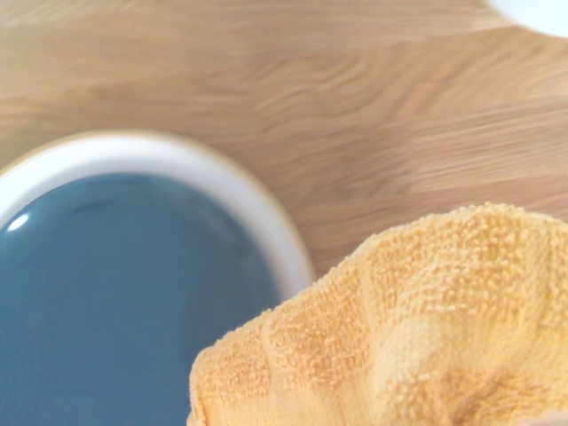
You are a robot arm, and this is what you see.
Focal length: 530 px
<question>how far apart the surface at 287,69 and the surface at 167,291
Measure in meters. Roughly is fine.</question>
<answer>0.17 m.</answer>
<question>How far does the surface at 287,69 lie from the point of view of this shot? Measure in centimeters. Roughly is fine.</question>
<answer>36 cm.</answer>
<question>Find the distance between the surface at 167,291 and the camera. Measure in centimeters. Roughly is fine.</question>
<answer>35 cm.</answer>
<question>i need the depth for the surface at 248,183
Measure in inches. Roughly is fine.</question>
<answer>13 in.</answer>
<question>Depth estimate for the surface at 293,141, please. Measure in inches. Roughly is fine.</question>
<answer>14 in.</answer>
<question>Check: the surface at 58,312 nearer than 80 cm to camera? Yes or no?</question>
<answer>Yes.</answer>
